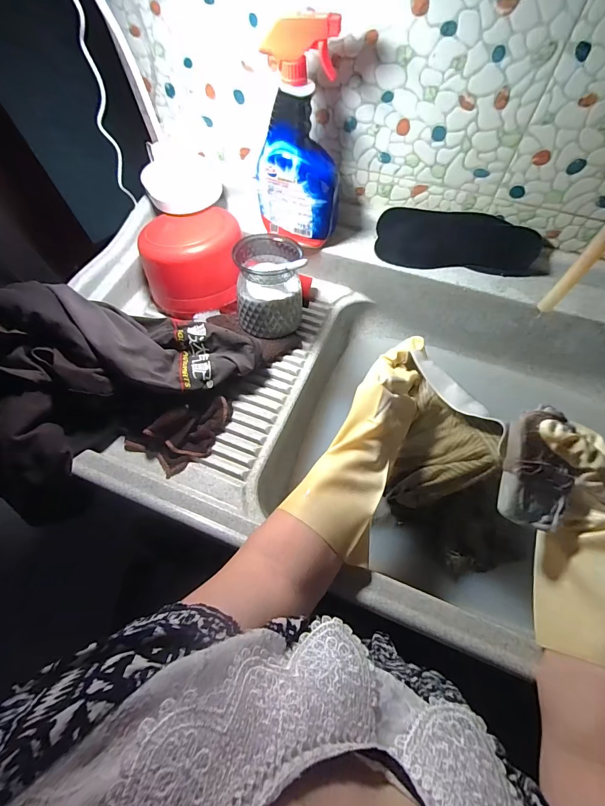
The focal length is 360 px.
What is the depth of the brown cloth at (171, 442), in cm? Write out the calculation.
Opposite edges: (127, 451), (223, 397)
Physical size ≈ 14.8 cm
Apparent size = √((223 − 127)² + (451 − 397)²) = 110 px
Distance = focal length × physical size / apparent size = 360 × 14.8 / 110 = 48.4 cm
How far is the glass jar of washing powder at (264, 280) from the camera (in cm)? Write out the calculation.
Opposite edges: (269, 234), (269, 339)
Physical size ≈ 16.3 cm
Apparent size = 339 − 234 = 105 px
Distance = focal length × physical size / apparent size = 360 × 16.3 / 105 = 55.9 cm
